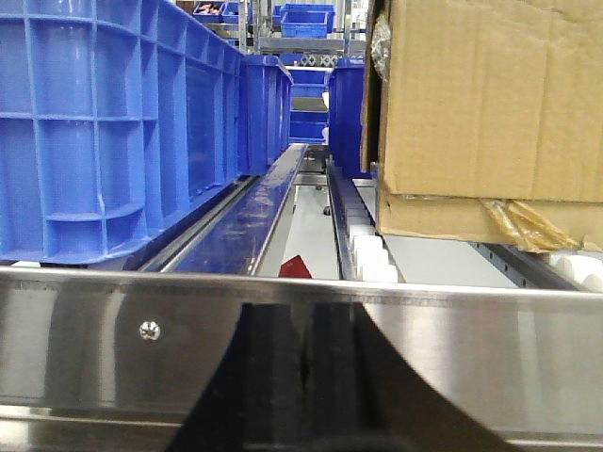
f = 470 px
the surface at (263, 315) depth estimate (millimeters):
103
camera depth of the blue crate located at (112, 122) (millimeters):
270
proximity winner the surface at (254, 56) vs the surface at (37, 324):
surface at (37, 324)
